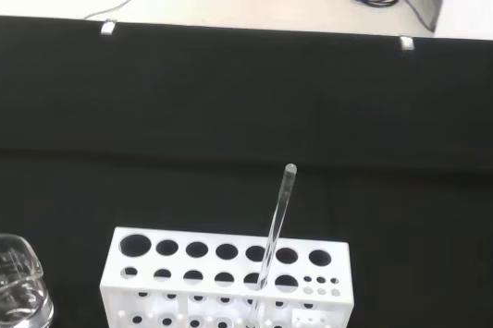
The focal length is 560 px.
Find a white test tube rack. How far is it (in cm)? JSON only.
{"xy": [178, 288], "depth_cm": 50.6}
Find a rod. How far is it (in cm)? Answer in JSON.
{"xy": [289, 175], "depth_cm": 38.6}
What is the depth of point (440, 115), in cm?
83.4
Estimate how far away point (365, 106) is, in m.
0.84
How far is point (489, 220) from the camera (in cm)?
69.7
